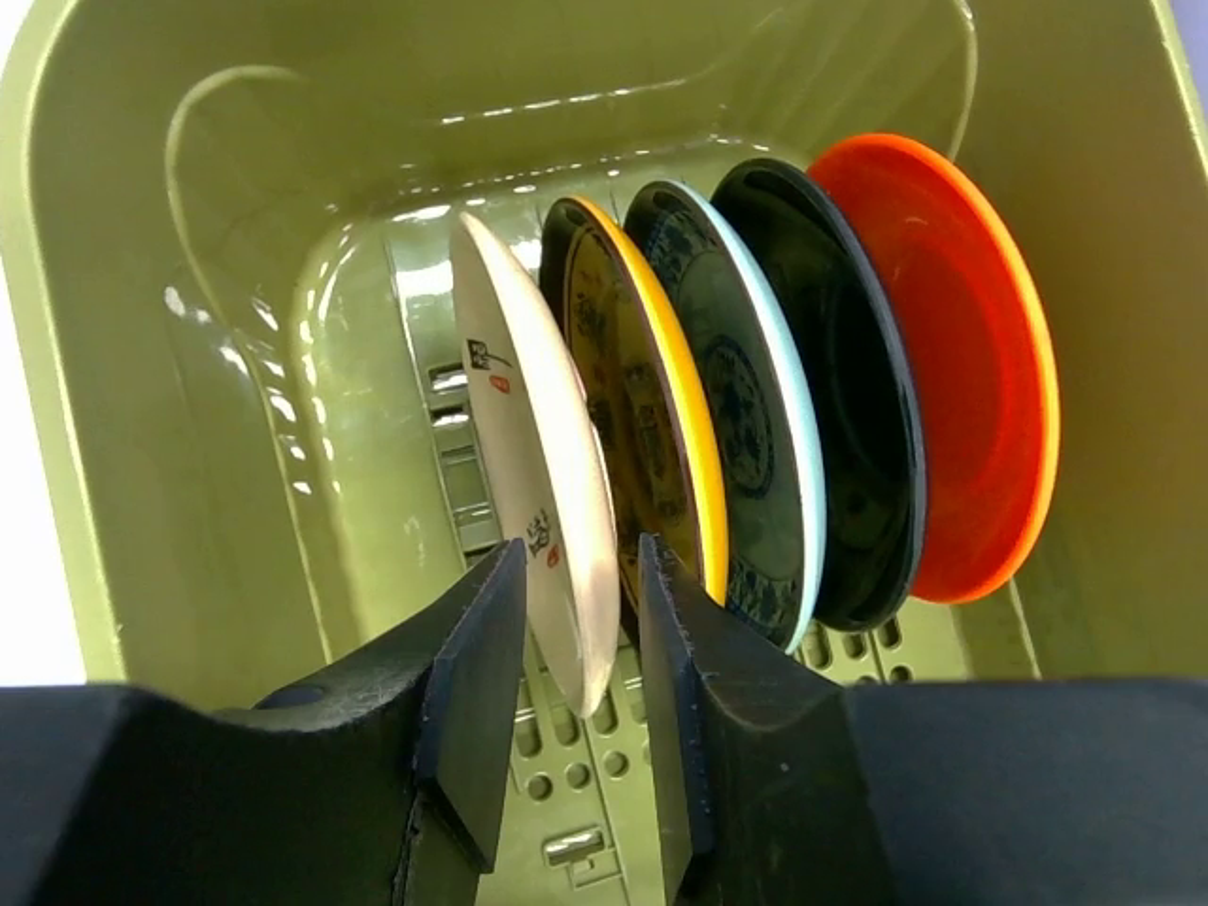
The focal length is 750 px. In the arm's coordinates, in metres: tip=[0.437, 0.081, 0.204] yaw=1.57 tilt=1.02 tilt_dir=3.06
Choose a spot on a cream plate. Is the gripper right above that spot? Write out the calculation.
Cream plate: at (538, 435)
Spot straight below the gripper: (575, 556)
Gap right in the image ≈ -0.008 m
Gap up in the image ≈ 0.027 m
Image right, in the arm's axes = (cos(yaw), sin(yaw)) = (cos(1.57), sin(1.57)) = (0.001, 1.000)
Image up, in the arm's axes = (-sin(yaw), cos(yaw)) = (-1.000, 0.001)
Move = gap right × image right + gap up × image up = -0.008 × (0.001, 1.000) + 0.027 × (-1.000, 0.001) = (-0.027, -0.008) m
New position = tip + move = (0.437, 0.081) + (-0.027, -0.008) = (0.410, 0.073) m
Length of the move = √((-0.027)² + (-0.008)²) = 0.028 m
Lined up (within 0.02 m)? 0.028 ≥ 0.02, so no
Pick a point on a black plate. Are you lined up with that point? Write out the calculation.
Black plate: at (871, 416)
Spot straight below the gripper: (575, 556)
Gap right in the image ≈ 0.072 m
Gap up in the image ≈ 0.033 m
Image right, in the arm's axes = (cos(yaw), sin(yaw)) = (cos(1.57), sin(1.57)) = (0.001, 1.000)
Image up, in the arm's axes = (-sin(yaw), cos(yaw)) = (-1.000, 0.001)
Move = gap right × image right + gap up × image up = 0.072 × (0.001, 1.000) + 0.033 × (-1.000, 0.001) = (-0.033, 0.072) m
New position = tip + move = (0.437, 0.081) + (-0.033, 0.072) = (0.404, 0.153) m
Length of the move = √((-0.033)² + 0.072²) = 0.079 m
Lined up (within 0.02 m)? 0.079 ≥ 0.02, so no
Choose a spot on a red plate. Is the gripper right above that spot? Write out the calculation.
Red plate: at (973, 361)
Spot straight below the gripper: (575, 556)
Gap right in the image ≈ 0.112 m
Gap up in the image ≈ 0.052 m
Image right, in the arm's axes = (cos(yaw), sin(yaw)) = (cos(1.57), sin(1.57)) = (0.001, 1.000)
Image up, in the arm's axes = (-sin(yaw), cos(yaw)) = (-1.000, 0.001)
Move = gap right × image right + gap up × image up = 0.112 × (0.001, 1.000) + 0.052 × (-1.000, 0.001) = (-0.052, 0.112) m
New position = tip + move = (0.437, 0.081) + (-0.052, 0.112) = (0.385, 0.193) m
Length of the move = √((-0.052)² + 0.112²) = 0.123 m
Lined up (within 0.02 m)? 0.123 ≥ 0.02, so no
